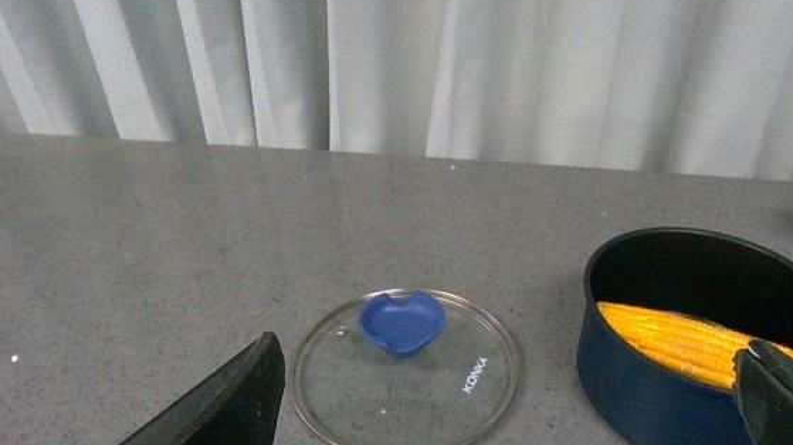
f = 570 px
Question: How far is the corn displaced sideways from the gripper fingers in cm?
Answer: Right: 14.9 centimetres.

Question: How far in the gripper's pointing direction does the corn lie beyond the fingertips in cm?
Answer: Approximately 19.9 centimetres.

